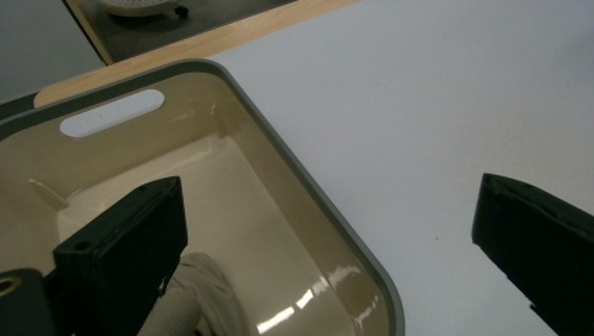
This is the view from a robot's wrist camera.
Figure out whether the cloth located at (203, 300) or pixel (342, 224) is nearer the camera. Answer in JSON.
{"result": "pixel (342, 224)"}
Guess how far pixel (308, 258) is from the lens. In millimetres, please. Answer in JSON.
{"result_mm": 245}
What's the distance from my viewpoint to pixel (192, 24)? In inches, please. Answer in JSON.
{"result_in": 64.8}
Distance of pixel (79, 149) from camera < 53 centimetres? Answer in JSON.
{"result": true}
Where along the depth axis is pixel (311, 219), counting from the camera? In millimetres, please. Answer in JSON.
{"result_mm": 207}
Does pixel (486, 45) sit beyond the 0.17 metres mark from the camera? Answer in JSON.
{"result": true}
